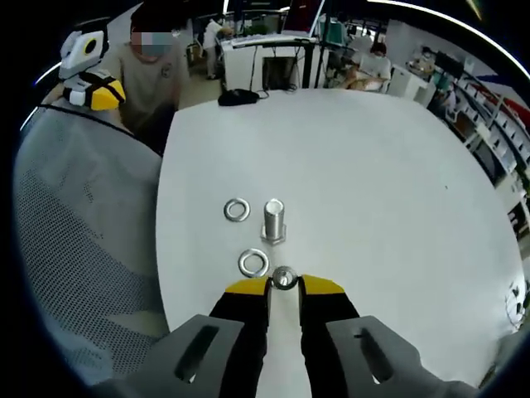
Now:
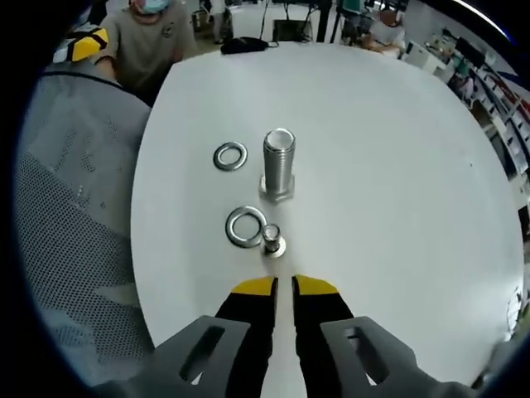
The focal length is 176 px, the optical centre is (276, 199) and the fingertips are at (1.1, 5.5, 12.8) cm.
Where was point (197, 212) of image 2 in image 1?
[214, 253]
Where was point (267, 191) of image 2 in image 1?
[266, 237]
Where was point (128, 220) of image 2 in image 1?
[150, 259]
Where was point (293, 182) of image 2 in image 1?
[285, 230]
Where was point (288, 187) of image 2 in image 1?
[281, 234]
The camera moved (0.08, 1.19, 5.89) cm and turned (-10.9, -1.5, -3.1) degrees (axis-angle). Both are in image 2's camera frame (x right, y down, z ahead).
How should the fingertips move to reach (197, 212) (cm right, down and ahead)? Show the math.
Same point in image 1: (214, 253)
Lens distortion: small
Without the rotation = (214, 253) rotated by (10.9, 1.5, 3.1) degrees = (219, 215)
Shift in x = 219 - 197 = 22 px
Pixels from centre = 219 - 276 = -57 px
Depth = (focal length · move right - pixels from centre · move ahead) / shift = (176 · 0.08 - (-57) · 5.89) / 22 = (14.08 - (-335.73)) / 22 = 349.81 / 22 = 15.9 cm
Right of the camera ≈ -7.7 cm
Down from the camera ≈ 1.3 cm
From the fingertips = (right, down, depth) - fingertips = (-7.7, 1.3, 15.9) - (1.1, 5.5, 12.8) = (-8.8, -4.2, 3.1) cm
Would the fingertips close on that exact spot? no
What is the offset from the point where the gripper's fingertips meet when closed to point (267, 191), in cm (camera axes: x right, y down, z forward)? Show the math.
Same point in image 1: (266, 237)
Lens distortion: too large to triangulate
Depth by eye ≈ 15.1 cm
Right of the camera = (x - centre x) · depth / focal length = (267 - 276) · 15.1 / 176 = -0.8 cm
Down from the camera = (y - centre y) · depth / focal length = (191 - 199) · 15.1 / 176 = -0.7 cm
From the fingertips = (right, down, depth) - fingertips = (-0.8, -0.7, 15.1) - (1.1, 5.5, 12.8) = (-1.9, -6.2, 2.3) cm
Would the fingertips close on that exact spot? no
